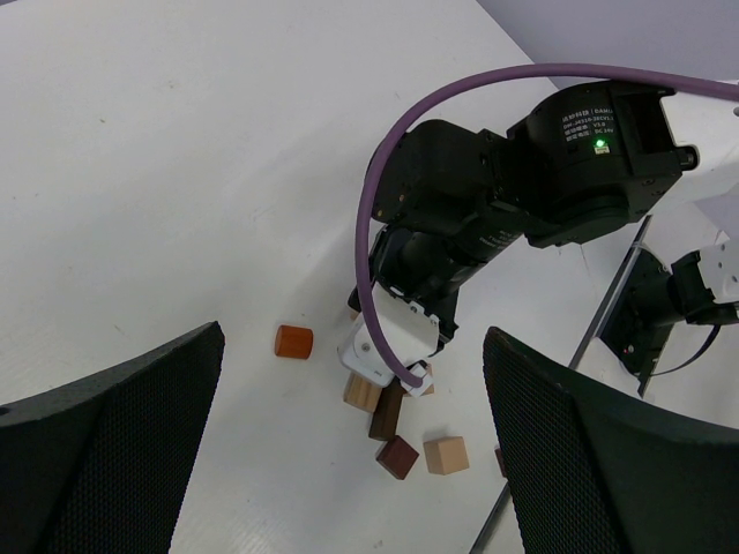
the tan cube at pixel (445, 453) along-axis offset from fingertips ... 7 centimeters
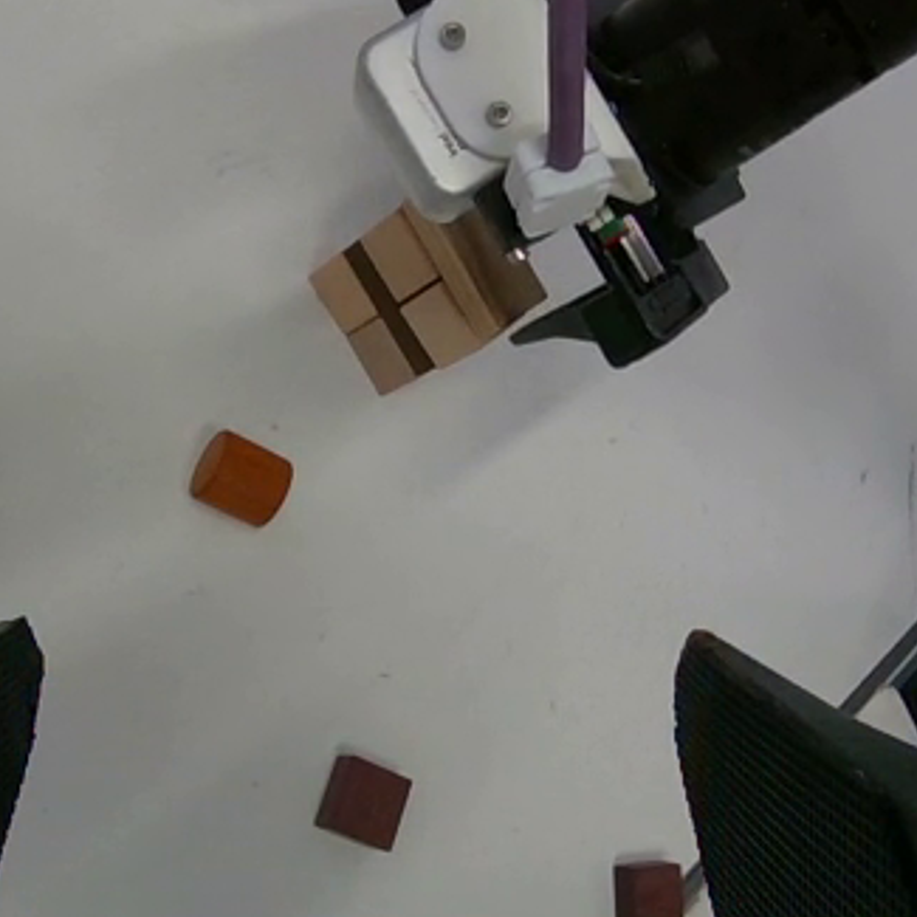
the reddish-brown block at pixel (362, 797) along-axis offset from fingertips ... 11 centimeters
